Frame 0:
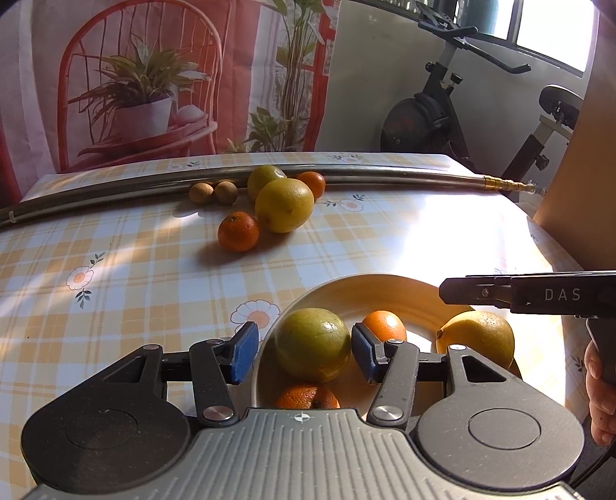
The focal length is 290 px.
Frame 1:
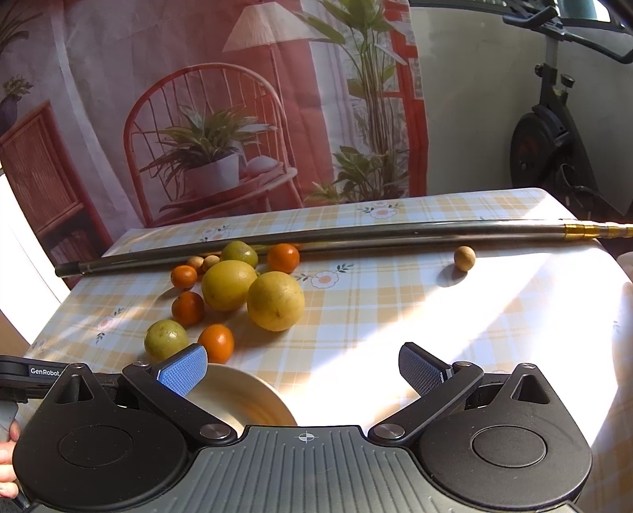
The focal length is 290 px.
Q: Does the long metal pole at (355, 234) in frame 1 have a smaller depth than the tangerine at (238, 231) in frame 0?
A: No.
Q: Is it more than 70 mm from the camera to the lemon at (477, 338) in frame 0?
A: Yes.
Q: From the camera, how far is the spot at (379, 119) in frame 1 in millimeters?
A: 782 mm.
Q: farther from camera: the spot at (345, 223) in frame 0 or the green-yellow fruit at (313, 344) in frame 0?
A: The spot at (345, 223) in frame 0.
